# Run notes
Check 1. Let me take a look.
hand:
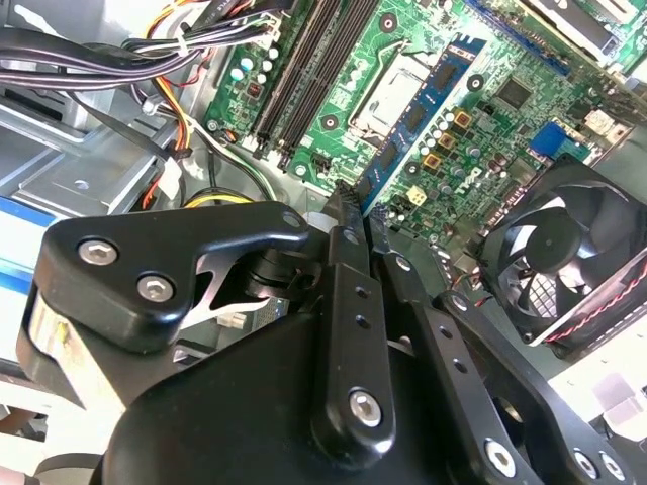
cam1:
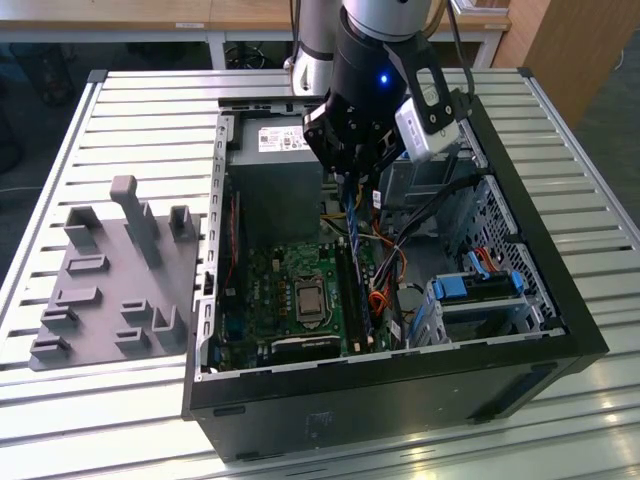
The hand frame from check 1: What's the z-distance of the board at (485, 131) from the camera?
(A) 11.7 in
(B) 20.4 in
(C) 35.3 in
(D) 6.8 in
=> A
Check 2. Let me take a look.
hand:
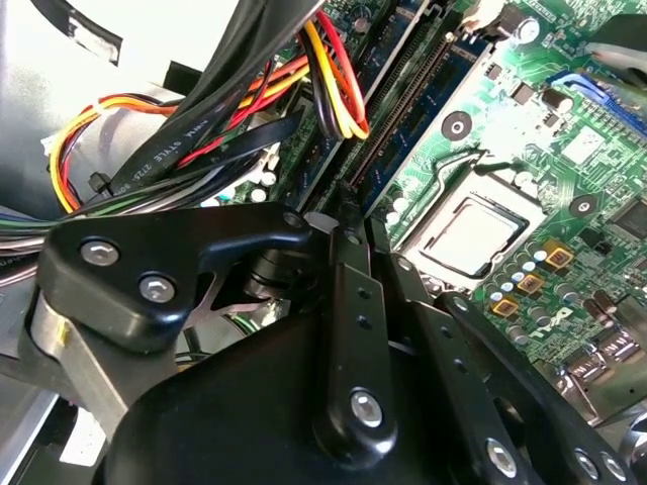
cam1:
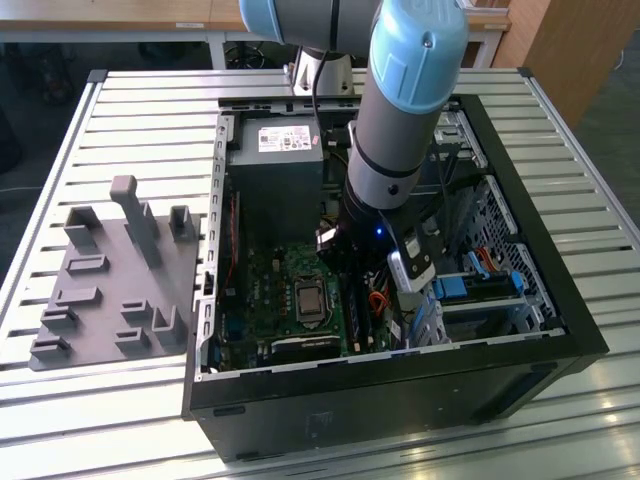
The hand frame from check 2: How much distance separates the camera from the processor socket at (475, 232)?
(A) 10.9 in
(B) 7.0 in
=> B
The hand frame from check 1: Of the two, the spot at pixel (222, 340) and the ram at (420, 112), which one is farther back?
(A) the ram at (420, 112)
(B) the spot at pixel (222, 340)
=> B
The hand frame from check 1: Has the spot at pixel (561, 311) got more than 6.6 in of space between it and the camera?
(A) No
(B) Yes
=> B
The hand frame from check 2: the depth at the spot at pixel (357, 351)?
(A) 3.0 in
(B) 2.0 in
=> A
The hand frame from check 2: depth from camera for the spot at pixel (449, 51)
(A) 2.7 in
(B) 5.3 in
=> B
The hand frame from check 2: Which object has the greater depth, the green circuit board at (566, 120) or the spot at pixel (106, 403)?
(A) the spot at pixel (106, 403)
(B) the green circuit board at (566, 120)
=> B
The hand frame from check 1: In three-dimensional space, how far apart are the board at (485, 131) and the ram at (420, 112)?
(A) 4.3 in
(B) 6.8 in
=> B
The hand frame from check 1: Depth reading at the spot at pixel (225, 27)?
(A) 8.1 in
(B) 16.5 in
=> A
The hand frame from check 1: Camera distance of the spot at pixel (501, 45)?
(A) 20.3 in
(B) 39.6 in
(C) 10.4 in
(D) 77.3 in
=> C
